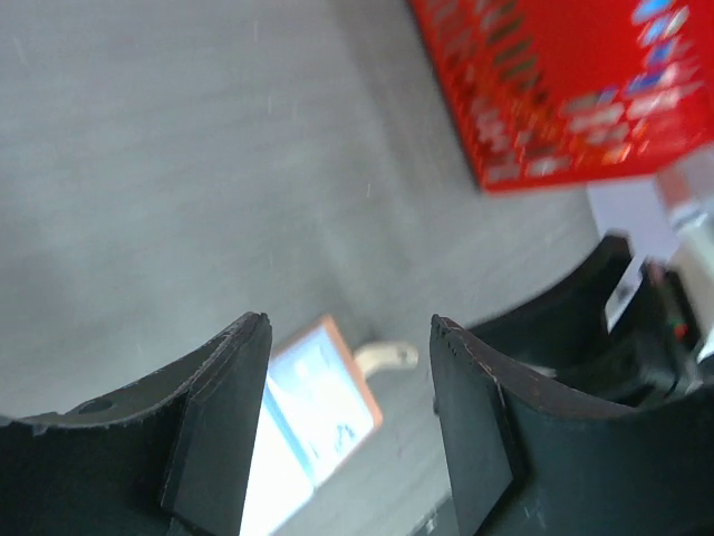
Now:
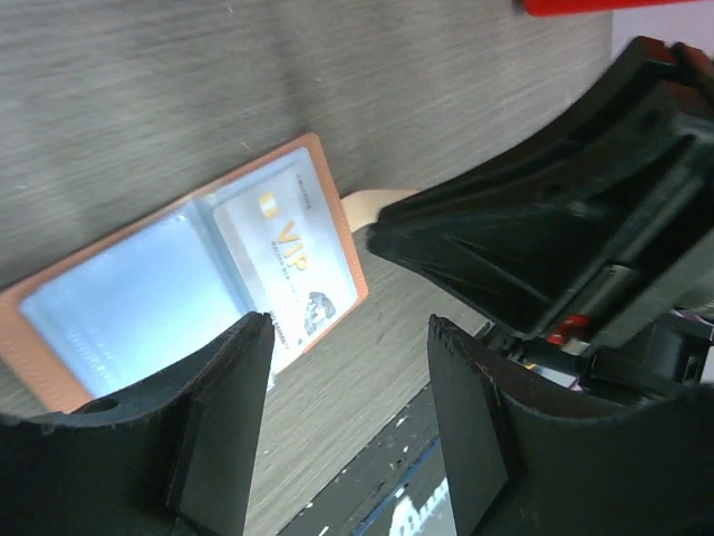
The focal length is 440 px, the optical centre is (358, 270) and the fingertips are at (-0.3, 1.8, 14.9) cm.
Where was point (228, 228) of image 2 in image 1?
[275, 386]
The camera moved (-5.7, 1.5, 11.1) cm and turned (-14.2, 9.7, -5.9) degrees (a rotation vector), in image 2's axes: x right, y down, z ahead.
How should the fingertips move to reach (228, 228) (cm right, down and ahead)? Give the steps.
In image 1: (275, 386)
Lens distortion: small
With the camera's turn undone = (275, 386) rotated by (14.2, -9.7, 5.9) degrees = (192, 264)
Shift in x = 192 - 228 = -36 px
Pixels from centre = 192 - 358 = -166 px
Depth = (focal length * move right - pixels from centre * move ahead) / shift = (440 * (-5.7) - (-166) * 11.1) / (-36) = (-2508 - (-1842.6)) / (-36) = -665.4 / (-36) = 18.5 cm
Right of the camera = (x - centre x) * depth / focal length = (228 - 358) * 18.5 / 440 = -5.5 cm
Down from the camera = (y - centre y) * depth / focal length = (228 - 270) * 18.5 / 440 = -1.8 cm
From the fingertips = (right, down, depth) - fingertips = (-5.5, -1.8, 18.5) - (-0.3, 1.8, 14.9) = (-5.2, -3.6, 3.6) cm
Would the fingertips close on that exact spot? no
